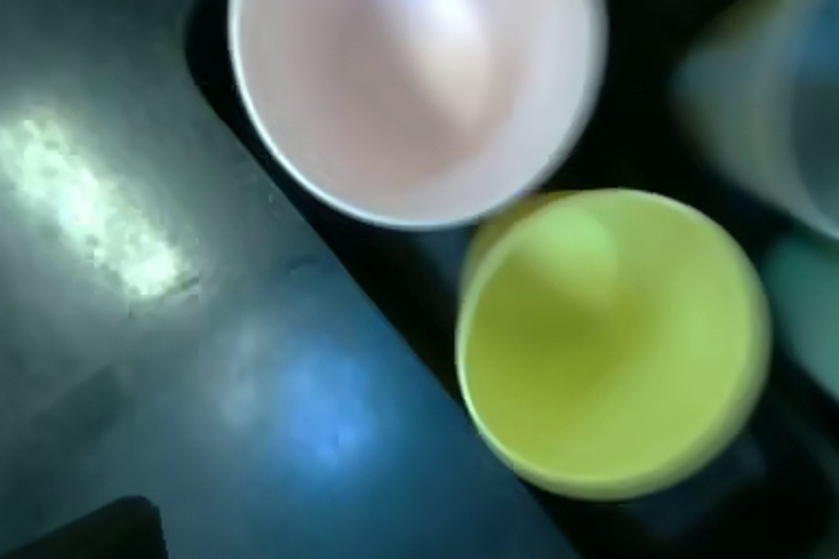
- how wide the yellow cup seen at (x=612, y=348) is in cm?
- 7.4 centimetres.
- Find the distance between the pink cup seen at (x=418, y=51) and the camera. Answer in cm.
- 22.6 centimetres.
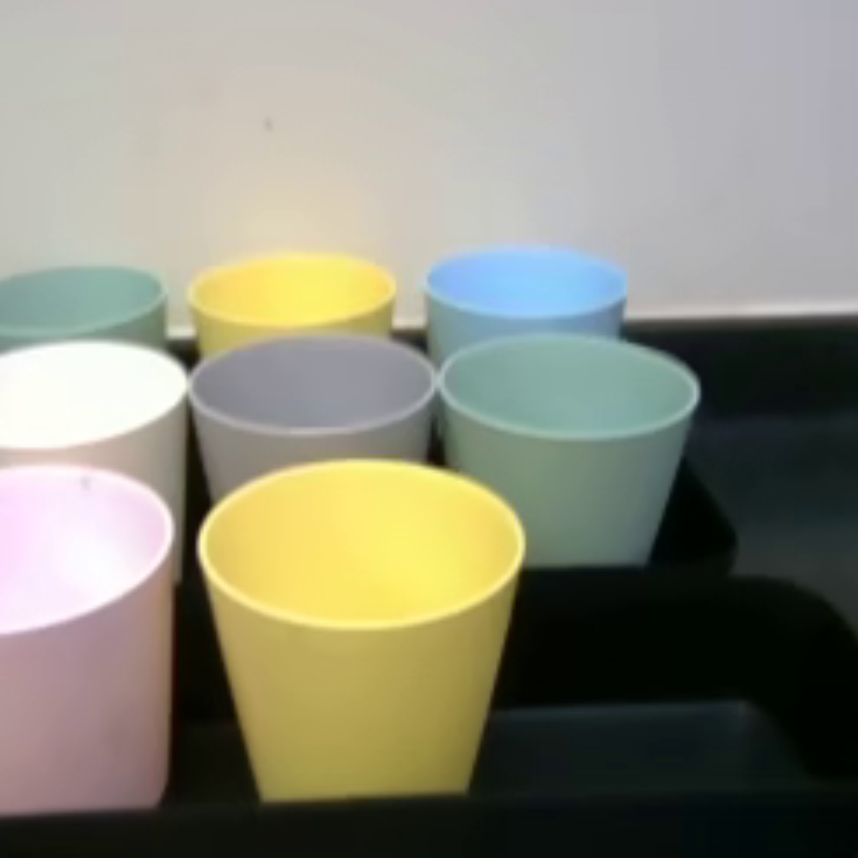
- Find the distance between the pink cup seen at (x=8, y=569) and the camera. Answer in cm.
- 29.7 centimetres.
